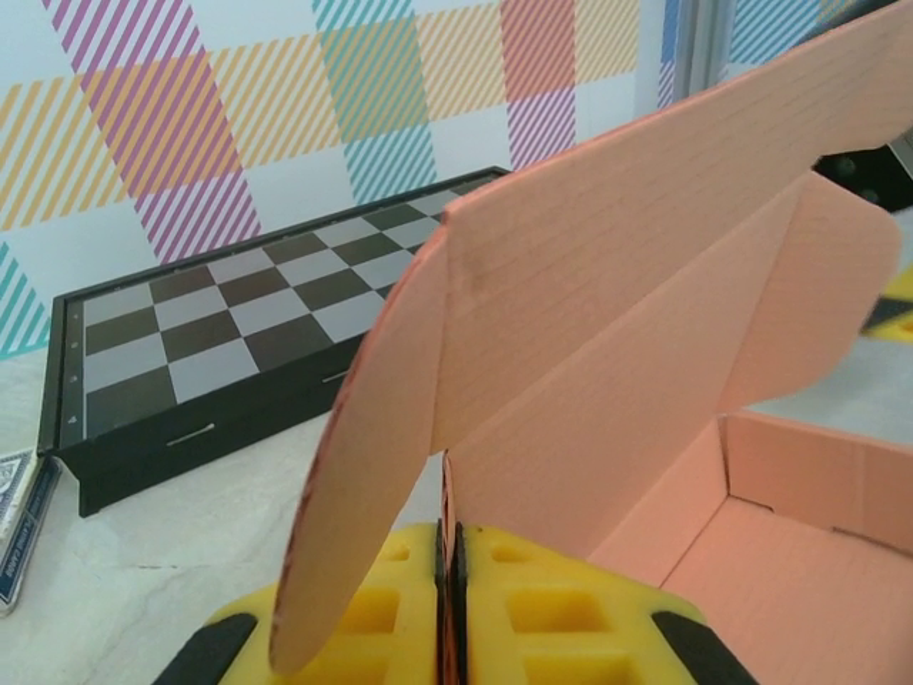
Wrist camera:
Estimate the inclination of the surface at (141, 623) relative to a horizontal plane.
0 degrees
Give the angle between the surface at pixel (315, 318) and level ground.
0 degrees
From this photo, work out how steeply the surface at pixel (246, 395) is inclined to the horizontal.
90 degrees
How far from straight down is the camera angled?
56 degrees
